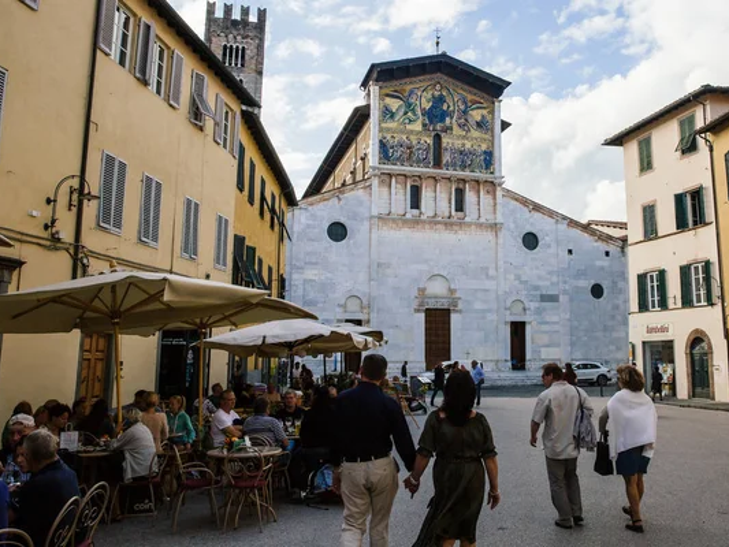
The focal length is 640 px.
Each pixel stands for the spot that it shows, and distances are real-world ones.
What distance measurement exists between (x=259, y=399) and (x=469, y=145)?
97.6 feet

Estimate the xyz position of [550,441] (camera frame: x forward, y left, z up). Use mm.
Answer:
(6356, -1839, -1658)

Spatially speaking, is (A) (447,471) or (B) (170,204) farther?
(B) (170,204)

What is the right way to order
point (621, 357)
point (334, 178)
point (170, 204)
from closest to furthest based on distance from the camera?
point (170, 204), point (621, 357), point (334, 178)

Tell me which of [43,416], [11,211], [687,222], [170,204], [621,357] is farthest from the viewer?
[621,357]

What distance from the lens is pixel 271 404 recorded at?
1242 cm

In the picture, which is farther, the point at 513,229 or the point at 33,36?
the point at 513,229

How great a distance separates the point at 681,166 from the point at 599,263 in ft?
36.6

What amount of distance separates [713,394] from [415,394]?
445 inches

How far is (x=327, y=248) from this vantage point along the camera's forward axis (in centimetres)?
3331

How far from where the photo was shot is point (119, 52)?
11.9 m

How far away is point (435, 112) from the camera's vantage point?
35348mm

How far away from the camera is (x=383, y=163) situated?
34.3 m

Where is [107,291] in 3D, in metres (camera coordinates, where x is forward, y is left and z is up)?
(7.24, 2.94, -0.21)

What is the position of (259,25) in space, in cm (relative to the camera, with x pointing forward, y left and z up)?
(5406, 896, 2111)

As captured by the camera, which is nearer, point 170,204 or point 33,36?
point 33,36

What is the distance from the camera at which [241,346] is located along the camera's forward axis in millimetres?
12480

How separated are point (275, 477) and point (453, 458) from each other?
4679 mm

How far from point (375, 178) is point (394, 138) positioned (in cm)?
248

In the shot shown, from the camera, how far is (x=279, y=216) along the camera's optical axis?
2742cm

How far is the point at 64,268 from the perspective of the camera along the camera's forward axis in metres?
10.2

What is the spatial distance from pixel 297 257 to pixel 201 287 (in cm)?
2661

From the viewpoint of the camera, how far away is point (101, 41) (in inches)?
437
